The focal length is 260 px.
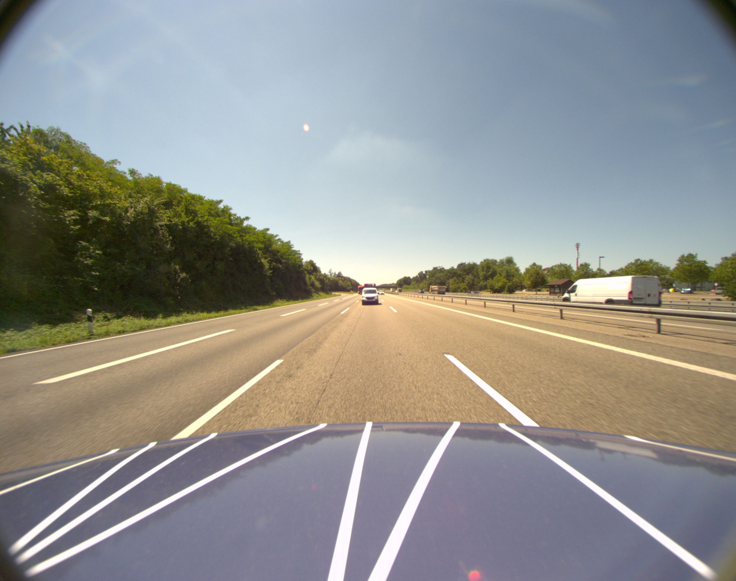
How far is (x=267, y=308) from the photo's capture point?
83.0 feet

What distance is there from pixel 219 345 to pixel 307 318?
7643 millimetres

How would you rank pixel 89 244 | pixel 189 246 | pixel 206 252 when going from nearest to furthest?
1. pixel 89 244
2. pixel 189 246
3. pixel 206 252

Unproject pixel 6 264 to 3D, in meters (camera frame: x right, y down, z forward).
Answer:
(-15.23, -1.21, 10.83)

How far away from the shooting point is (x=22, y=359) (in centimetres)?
700

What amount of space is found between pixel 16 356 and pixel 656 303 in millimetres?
28175

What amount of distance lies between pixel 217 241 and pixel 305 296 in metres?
28.8

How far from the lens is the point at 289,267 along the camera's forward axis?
46090 millimetres

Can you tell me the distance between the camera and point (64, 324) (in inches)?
444

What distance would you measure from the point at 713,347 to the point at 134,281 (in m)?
25.2

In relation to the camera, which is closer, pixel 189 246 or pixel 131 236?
pixel 131 236

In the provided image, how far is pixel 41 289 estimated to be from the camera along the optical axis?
11585 mm

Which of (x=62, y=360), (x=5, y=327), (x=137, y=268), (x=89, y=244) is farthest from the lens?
(x=137, y=268)

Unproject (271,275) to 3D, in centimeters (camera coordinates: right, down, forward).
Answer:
(-1482, -267, 3899)

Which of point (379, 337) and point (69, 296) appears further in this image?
point (69, 296)

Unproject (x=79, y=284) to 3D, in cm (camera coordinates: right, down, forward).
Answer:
(-1453, -43, 1297)

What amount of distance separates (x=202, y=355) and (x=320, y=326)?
5787 mm

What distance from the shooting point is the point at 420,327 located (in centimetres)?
1102

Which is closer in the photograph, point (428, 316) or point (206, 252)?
point (428, 316)

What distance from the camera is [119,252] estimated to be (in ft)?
54.4

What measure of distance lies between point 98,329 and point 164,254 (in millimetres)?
8917

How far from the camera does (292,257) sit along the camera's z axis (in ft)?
148

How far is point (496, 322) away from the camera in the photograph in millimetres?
11581
